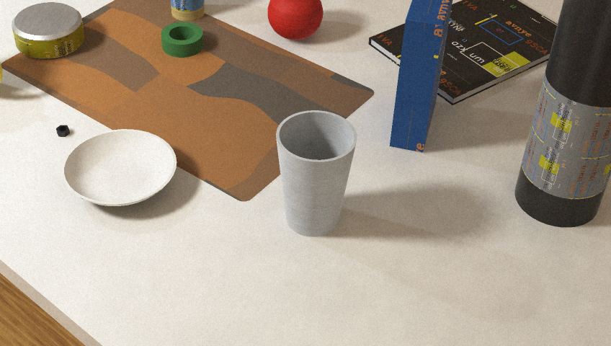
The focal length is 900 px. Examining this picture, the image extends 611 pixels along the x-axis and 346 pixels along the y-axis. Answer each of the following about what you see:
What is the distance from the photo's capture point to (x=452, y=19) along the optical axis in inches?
46.84

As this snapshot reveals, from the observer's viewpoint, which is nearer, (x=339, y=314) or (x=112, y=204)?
(x=339, y=314)

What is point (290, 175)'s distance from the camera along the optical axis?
84.4 centimetres

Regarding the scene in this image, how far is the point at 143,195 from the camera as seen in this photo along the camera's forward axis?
0.923 m

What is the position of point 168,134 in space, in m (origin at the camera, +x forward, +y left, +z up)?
(1.008, 0.153, 0.043)

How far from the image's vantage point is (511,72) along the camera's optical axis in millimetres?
1109

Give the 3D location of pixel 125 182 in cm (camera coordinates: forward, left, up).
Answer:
(94.0, 18.9, -1.0)

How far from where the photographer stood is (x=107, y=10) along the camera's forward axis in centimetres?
119.6

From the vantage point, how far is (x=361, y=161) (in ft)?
3.232

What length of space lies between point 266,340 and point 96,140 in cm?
31.2

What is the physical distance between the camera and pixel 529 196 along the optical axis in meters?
0.920

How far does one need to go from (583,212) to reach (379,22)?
0.418 m

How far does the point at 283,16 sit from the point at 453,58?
8.61 inches

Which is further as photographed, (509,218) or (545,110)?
(509,218)

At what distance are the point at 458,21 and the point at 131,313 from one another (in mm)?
610

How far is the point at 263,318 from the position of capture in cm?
81.8

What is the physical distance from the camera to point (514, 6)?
4.002ft

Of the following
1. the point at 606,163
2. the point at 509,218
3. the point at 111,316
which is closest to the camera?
the point at 111,316

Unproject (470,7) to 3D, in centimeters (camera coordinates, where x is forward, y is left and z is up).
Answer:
(121.3, -22.3, 22.3)

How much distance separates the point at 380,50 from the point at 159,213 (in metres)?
0.389

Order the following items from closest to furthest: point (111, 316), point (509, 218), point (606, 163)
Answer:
1. point (111, 316)
2. point (606, 163)
3. point (509, 218)

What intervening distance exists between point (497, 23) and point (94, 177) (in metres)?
0.571
